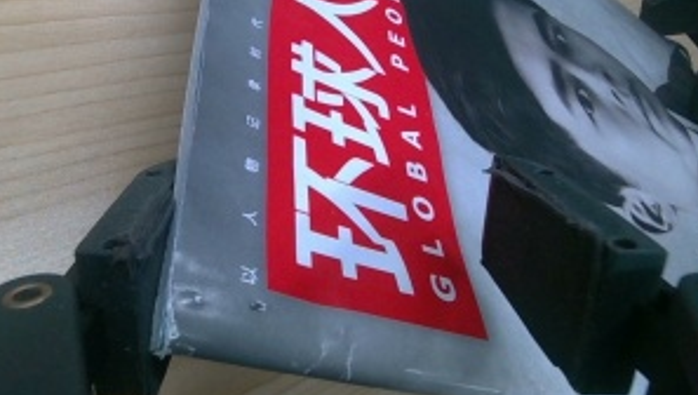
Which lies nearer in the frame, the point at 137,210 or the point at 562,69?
the point at 137,210

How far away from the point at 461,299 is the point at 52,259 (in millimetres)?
103

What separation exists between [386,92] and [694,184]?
0.148 m

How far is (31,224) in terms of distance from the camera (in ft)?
0.423

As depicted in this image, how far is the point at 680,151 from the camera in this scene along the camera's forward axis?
216mm

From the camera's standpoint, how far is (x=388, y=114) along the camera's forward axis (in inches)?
4.64

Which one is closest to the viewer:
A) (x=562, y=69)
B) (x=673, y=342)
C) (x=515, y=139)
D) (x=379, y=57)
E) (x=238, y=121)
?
(x=673, y=342)

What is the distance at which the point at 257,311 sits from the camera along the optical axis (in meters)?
0.074

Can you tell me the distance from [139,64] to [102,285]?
0.128 meters

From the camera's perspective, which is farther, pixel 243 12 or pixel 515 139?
pixel 515 139

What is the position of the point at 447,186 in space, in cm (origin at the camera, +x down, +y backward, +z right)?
(-0.2, -11.4, 2.1)

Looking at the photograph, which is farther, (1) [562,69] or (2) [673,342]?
(1) [562,69]

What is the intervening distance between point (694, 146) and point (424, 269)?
18.5 centimetres

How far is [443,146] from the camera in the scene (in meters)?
0.124

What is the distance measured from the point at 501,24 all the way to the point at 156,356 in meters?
0.170

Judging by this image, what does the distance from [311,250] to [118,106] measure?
107 mm

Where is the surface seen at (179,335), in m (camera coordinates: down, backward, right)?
(0.018, -0.068, -0.023)

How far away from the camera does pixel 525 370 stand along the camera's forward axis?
0.096 metres

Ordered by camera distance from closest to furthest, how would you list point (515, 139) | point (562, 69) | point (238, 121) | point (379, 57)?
point (238, 121) → point (379, 57) → point (515, 139) → point (562, 69)

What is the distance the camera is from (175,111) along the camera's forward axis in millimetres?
168

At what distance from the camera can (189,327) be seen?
0.068m

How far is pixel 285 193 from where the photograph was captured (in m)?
0.088

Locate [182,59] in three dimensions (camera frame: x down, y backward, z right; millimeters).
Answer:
(-51, -179, -61)
